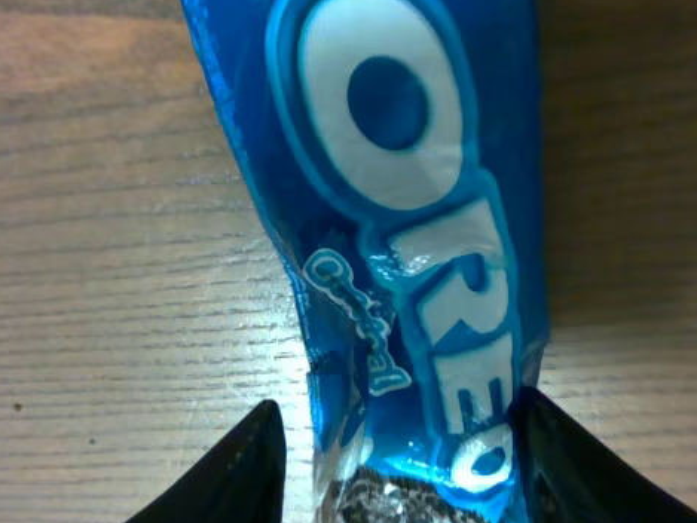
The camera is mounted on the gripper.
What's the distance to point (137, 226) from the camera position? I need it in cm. 11.2
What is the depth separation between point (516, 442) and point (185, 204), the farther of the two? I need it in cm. 2.4
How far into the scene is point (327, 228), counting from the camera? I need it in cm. 7.3
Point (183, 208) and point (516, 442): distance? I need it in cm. 8.3
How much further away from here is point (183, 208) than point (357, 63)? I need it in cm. 4.5
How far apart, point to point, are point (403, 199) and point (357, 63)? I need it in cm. 2.0
